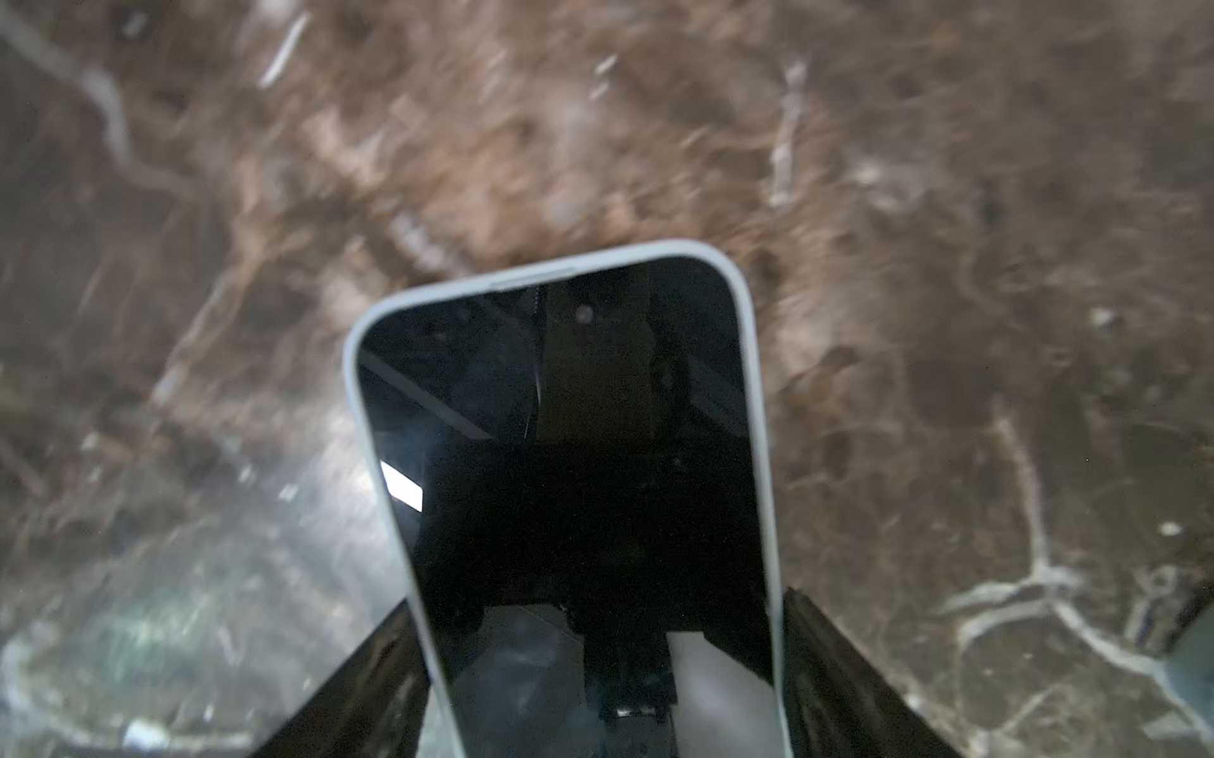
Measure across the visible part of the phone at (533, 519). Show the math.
True span ≈ 8.1 cm
Edges: (398, 534), (770, 493)
Span in the image = √((770 − 398)² + (534 − 493)²) = 374 px
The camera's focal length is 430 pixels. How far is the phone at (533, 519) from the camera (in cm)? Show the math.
Depth = focal length × true span / span in the image = 430 × 8.1 / 374 = 9.3 cm
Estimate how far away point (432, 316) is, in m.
0.085
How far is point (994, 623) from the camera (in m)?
0.103
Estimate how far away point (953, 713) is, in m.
0.108
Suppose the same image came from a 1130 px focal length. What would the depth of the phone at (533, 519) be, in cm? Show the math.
Depth = focal length × true span / span in the image = 1130 × 8.1 / 374 = 24.5 cm
